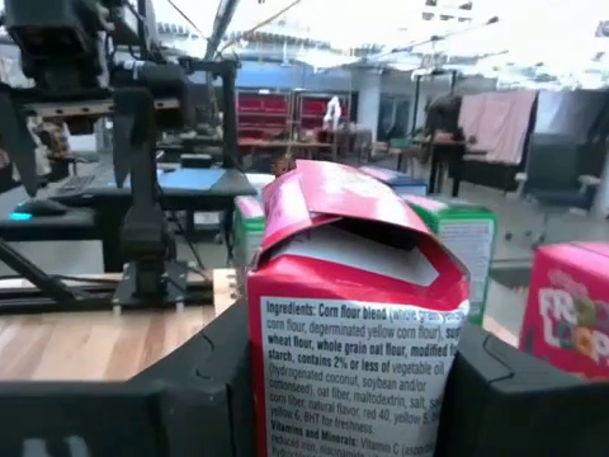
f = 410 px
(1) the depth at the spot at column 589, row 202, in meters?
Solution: It's roughly 3.961 m from the lens.
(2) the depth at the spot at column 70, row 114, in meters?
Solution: It's roughly 0.340 m from the lens.
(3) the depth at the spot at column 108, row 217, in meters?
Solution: It's roughly 1.055 m from the lens.
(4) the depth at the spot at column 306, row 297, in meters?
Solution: It's roughly 0.070 m from the lens.
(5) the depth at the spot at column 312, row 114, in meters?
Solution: It's roughly 4.873 m from the lens.
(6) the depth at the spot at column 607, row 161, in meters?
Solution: It's roughly 4.263 m from the lens.
